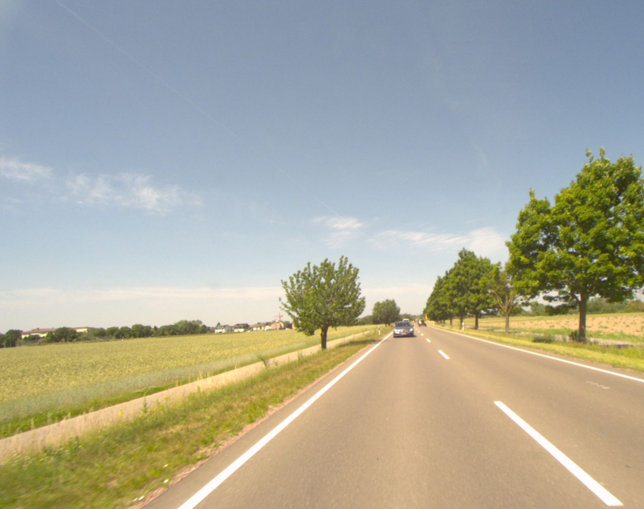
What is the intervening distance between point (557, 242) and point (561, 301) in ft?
11.2

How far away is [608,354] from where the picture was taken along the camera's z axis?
12.3 meters

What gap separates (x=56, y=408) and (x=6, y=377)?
31.0 feet

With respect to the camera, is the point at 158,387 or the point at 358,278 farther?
the point at 358,278

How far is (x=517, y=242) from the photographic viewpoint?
19408 mm

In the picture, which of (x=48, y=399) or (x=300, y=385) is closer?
(x=300, y=385)

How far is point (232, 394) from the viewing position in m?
10.2

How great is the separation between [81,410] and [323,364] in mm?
8680

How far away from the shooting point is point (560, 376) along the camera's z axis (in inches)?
351

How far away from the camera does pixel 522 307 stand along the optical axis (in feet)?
103

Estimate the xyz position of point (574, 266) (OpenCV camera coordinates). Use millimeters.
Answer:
(11663, 359, 15968)

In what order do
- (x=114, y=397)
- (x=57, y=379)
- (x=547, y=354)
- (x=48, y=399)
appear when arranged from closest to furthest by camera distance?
(x=547, y=354) → (x=48, y=399) → (x=114, y=397) → (x=57, y=379)

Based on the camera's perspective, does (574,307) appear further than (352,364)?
Yes

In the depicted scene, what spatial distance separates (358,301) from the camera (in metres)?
27.4

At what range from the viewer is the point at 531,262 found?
18595 millimetres

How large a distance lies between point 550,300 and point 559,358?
6.83 metres

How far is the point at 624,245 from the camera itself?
14.9 metres

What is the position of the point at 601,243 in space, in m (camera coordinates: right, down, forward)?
(12.69, -0.71, 15.63)

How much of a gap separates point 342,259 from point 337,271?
108 centimetres

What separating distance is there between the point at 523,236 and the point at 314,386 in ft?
46.7

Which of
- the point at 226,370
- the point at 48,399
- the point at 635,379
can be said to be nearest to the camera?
the point at 635,379

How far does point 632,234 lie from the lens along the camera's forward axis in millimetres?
16944

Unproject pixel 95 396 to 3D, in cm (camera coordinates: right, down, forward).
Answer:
(-894, 586, 1716)
